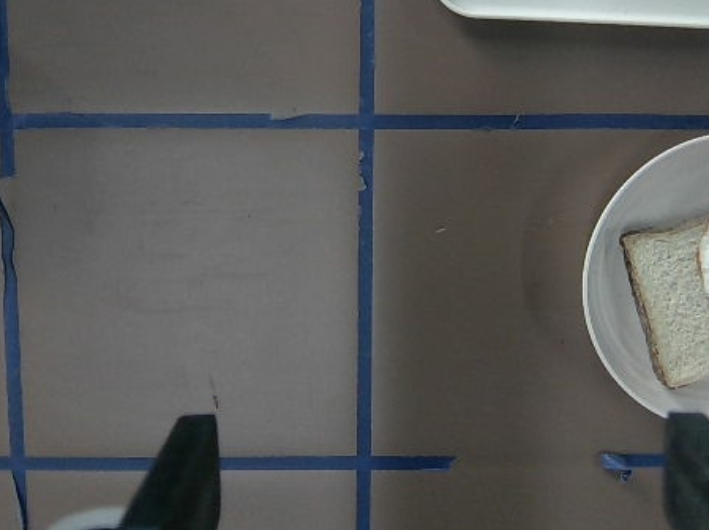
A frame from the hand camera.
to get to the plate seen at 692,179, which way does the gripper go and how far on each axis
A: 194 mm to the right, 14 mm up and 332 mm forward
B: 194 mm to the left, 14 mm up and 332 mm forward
A
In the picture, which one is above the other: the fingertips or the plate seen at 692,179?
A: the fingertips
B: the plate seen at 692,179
B
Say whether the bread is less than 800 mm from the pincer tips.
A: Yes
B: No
A
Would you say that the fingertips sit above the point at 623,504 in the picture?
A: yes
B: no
A
